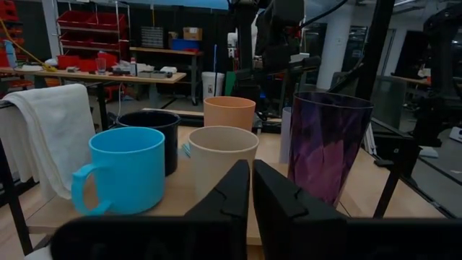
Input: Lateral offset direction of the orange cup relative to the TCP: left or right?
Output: Left.
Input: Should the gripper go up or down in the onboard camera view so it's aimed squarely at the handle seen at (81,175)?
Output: Down.
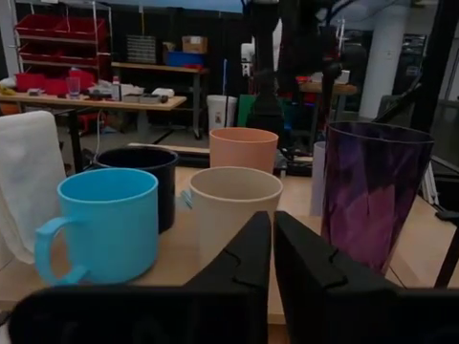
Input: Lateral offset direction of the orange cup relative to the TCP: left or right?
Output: Left.
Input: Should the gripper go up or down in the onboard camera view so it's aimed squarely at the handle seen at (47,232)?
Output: Down.
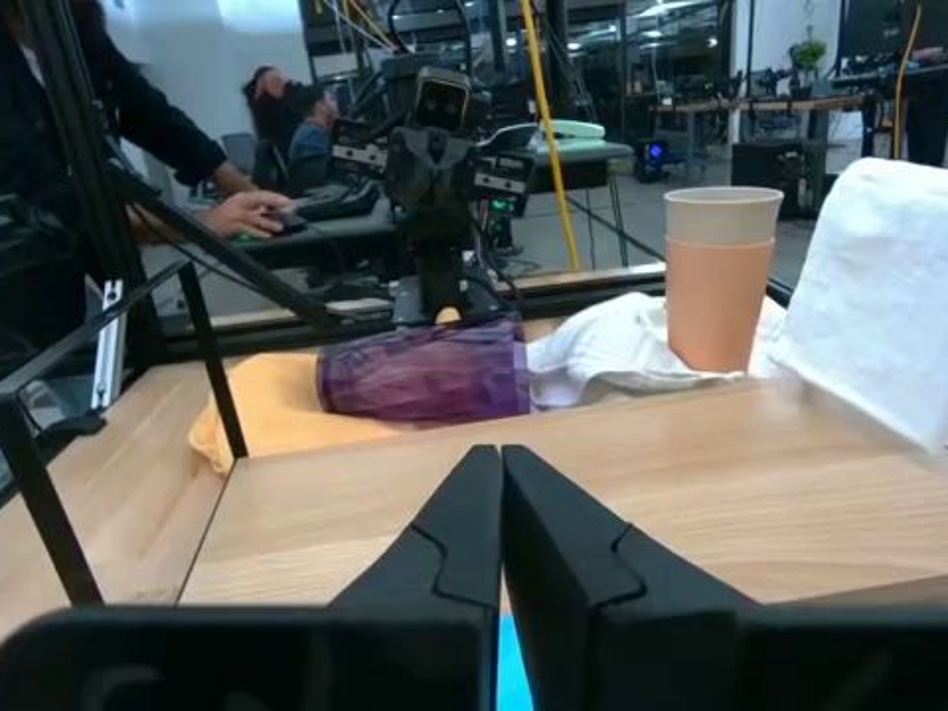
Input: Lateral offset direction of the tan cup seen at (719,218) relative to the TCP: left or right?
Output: Right.
